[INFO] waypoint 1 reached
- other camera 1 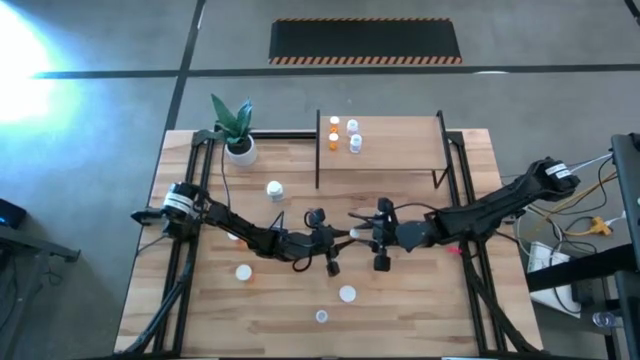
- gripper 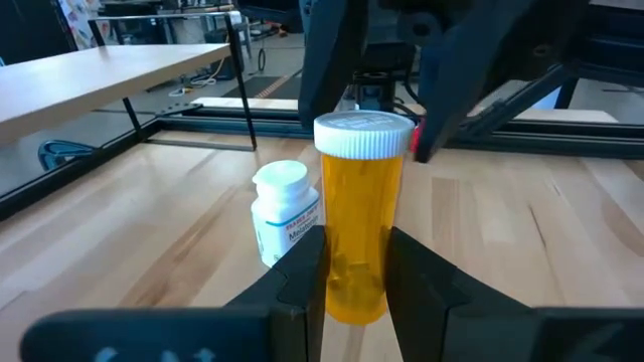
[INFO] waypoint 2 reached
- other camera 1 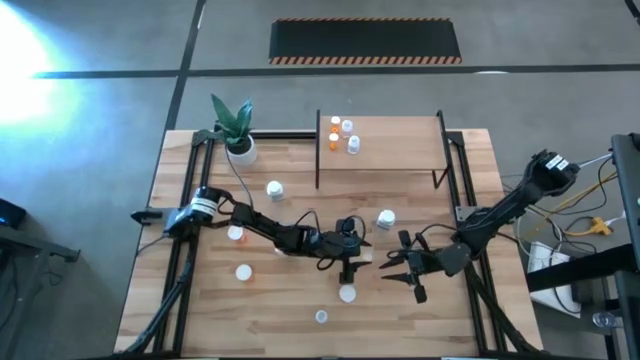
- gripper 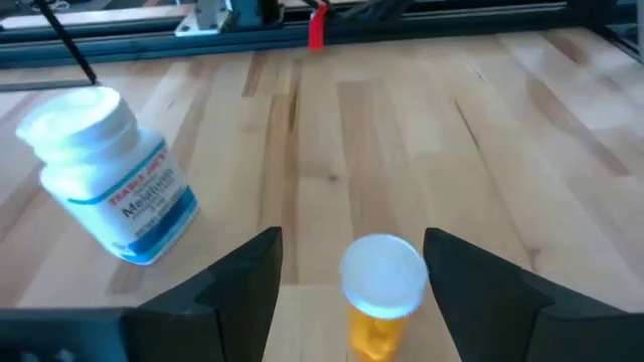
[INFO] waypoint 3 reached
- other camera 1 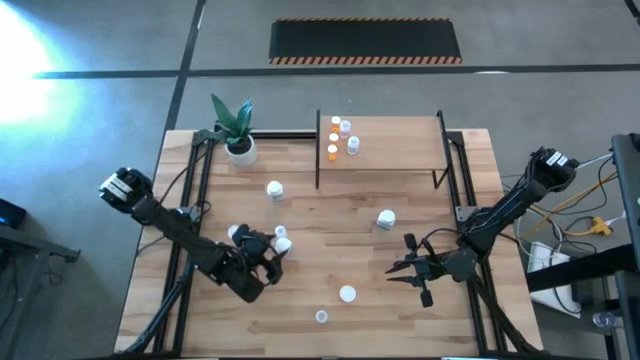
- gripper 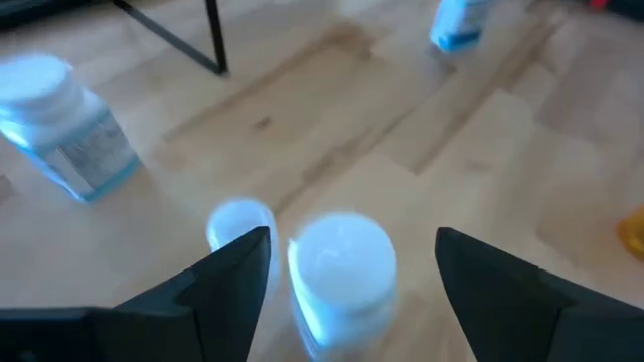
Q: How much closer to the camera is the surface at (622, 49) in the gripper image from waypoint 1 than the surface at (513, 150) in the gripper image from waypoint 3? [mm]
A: 155
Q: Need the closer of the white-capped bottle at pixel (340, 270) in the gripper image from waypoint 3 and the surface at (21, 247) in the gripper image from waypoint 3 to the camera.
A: white-capped bottle at pixel (340, 270) in the gripper image from waypoint 3
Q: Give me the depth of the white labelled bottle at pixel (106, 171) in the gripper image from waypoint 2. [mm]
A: 138
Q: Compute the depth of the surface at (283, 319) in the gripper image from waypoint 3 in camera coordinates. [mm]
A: 186
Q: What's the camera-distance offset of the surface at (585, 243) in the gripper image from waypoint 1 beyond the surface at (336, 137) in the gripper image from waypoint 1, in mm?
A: 199
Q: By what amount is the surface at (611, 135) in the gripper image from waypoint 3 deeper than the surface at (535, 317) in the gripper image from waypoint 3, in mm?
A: 234
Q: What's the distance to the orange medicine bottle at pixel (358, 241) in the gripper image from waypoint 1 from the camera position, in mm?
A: 89
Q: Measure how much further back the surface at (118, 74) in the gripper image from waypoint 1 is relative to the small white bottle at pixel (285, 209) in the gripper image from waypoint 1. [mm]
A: 40
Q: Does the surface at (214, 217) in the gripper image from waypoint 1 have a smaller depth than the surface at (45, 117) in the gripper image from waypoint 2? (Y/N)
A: N.
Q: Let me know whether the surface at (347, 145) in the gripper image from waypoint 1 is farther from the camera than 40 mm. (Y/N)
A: Y.
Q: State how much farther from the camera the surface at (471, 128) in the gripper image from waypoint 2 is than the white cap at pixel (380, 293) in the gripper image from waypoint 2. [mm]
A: 147
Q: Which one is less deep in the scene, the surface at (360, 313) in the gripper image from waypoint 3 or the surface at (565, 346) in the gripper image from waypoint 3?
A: surface at (565, 346) in the gripper image from waypoint 3
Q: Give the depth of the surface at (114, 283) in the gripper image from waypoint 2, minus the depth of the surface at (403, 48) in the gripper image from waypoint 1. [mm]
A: -227
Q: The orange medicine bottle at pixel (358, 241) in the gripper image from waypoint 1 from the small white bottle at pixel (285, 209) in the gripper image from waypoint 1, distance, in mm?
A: 151
